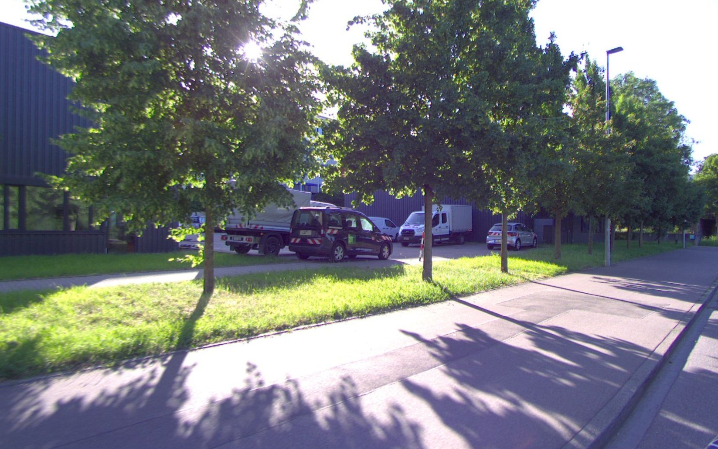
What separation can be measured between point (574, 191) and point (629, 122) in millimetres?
12200

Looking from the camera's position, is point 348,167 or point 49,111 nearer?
point 348,167

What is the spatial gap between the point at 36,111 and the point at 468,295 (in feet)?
53.5

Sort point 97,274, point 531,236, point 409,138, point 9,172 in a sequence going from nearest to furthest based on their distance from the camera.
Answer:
1. point 409,138
2. point 97,274
3. point 9,172
4. point 531,236

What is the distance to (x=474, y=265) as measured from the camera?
14.1m

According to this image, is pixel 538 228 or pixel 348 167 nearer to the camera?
pixel 348 167

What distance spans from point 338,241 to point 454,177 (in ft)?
22.6

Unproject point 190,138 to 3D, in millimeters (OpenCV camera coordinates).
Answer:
(-2385, -1178, 6273)

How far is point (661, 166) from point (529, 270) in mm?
12785

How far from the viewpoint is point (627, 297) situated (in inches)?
352

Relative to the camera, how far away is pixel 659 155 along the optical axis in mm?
21425

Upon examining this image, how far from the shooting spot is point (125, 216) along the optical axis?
21.4 feet

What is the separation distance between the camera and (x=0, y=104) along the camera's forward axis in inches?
598

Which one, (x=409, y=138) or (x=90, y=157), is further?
(x=409, y=138)

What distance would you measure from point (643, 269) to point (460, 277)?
29.5 feet

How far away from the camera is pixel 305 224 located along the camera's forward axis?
14.5 m

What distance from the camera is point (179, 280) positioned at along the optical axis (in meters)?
9.39

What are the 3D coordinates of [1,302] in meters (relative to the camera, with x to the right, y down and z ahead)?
(-5.32, 1.12, 6.66)

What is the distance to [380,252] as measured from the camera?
53.6 ft

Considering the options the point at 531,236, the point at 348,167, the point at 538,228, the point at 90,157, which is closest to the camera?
the point at 90,157

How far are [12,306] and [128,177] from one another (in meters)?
2.52

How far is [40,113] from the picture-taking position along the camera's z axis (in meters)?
16.0

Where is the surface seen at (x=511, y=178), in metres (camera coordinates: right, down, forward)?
(2.97, -0.87, 8.33)
